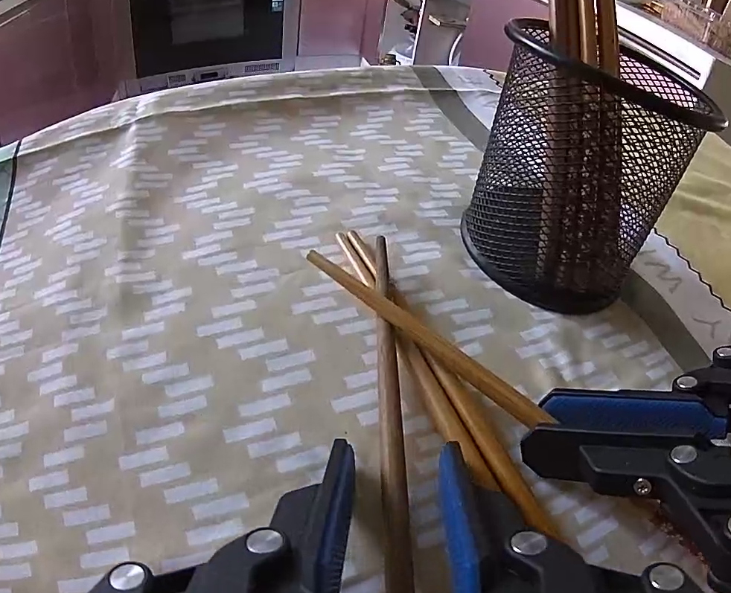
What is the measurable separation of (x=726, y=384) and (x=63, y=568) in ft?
0.666

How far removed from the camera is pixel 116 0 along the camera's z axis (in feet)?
5.135

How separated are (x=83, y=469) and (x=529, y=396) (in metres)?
0.149

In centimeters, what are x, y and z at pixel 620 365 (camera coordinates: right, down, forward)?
(10.1, 2.6, 16.0)

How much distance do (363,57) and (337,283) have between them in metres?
2.404

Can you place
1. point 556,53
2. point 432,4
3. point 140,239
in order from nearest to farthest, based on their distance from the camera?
1. point 556,53
2. point 140,239
3. point 432,4

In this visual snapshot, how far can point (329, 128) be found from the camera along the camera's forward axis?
0.261 metres

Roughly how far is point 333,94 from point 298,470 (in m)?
0.237

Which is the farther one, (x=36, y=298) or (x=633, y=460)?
(x=36, y=298)

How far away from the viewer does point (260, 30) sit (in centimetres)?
199.0

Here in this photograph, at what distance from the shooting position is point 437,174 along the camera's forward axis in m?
0.237

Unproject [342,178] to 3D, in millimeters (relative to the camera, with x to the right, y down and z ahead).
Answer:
(-12, -59, 224)

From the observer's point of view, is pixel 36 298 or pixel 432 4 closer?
pixel 36 298

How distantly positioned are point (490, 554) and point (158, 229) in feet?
0.594

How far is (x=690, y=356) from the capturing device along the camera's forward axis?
6.48 inches

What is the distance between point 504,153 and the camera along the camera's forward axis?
0.530 ft

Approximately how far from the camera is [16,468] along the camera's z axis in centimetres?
10.9

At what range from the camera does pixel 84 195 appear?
0.198 meters

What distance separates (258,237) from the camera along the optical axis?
7.46 inches

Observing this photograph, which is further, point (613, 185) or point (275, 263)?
point (275, 263)

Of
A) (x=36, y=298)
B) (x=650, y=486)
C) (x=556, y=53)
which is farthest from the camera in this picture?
(x=36, y=298)

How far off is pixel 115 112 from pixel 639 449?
1.016 ft

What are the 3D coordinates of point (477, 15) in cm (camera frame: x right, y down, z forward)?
(31.3, -84.4, 115.1)
